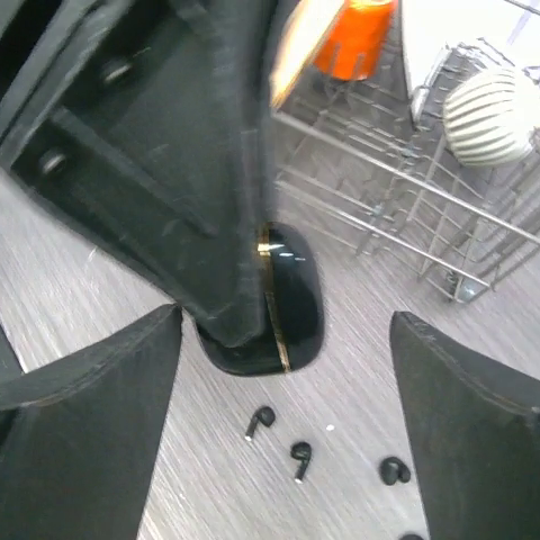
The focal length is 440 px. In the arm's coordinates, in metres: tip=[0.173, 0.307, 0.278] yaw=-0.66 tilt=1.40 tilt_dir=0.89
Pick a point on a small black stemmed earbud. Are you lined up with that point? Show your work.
Small black stemmed earbud: pixel (263, 416)
Where the gripper would land if it went straight down: (283, 322)
Gap right in the image ≈ 0.013 m (measured in the arm's xy plane; from this camera angle, the point appears left of the landing spot)
Gap up in the image ≈ 0.019 m (measured in the arm's xy plane; from this camera angle, the point appears below the landing spot)
Image right, in the arm's axes = (cos(yaw), sin(yaw)) = (cos(-0.66), sin(-0.66)) = (0.790, -0.613)
Image up, in the arm's axes = (-sin(yaw), cos(yaw)) = (0.613, 0.790)
Move = gap right × image right + gap up × image up = 0.013 × (0.790, -0.613) + 0.019 × (0.613, 0.790) = (0.022, 0.007) m
Goal = tip + move = (0.173, 0.307) + (0.022, 0.007) = (0.195, 0.314) m
Length of the move = √(0.022² + 0.007²) = 0.023 m
Lined up (within 0.02 m)? 0.023 ≥ 0.02, so no
